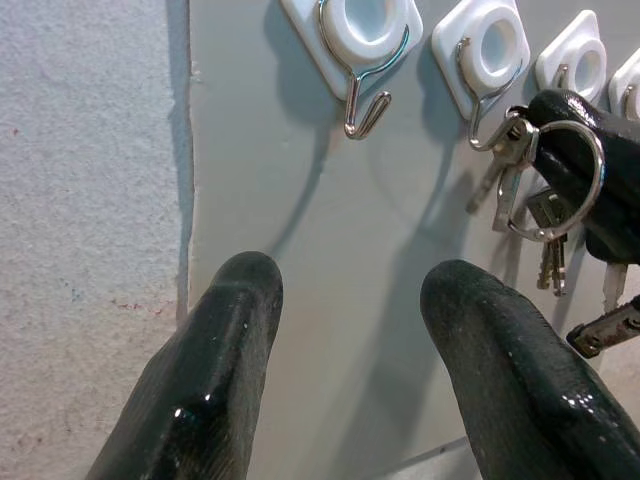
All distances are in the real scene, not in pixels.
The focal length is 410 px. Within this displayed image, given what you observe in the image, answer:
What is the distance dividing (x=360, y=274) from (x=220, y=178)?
70 millimetres

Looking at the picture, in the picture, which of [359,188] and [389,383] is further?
[389,383]

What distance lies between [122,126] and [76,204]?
0.03 m

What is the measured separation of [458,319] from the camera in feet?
0.28

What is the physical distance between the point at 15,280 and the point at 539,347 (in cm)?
12.9

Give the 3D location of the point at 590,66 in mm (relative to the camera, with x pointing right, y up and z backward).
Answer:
(126, 81, -189)

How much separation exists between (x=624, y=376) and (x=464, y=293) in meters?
0.36

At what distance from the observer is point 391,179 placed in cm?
16.1

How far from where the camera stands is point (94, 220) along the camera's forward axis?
0.385 feet

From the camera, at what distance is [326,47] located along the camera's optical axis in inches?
5.18

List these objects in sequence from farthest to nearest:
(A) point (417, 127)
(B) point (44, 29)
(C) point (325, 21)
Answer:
(A) point (417, 127), (C) point (325, 21), (B) point (44, 29)

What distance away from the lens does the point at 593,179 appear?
5.76 inches

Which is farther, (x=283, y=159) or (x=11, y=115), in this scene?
(x=283, y=159)

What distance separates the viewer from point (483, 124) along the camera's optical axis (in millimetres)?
177

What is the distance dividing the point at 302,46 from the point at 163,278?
0.09 meters

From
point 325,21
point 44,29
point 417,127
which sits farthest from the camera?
point 417,127

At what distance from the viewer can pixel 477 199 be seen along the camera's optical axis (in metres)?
0.19

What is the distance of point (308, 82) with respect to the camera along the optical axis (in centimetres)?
13.3

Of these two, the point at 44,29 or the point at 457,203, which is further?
the point at 457,203

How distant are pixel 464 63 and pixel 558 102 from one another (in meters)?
0.04

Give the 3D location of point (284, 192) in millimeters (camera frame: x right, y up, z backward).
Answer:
(-13, 16, -140)

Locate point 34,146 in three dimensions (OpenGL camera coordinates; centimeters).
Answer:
(-7.6, 2.4, -10.6)

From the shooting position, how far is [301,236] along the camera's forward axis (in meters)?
0.15
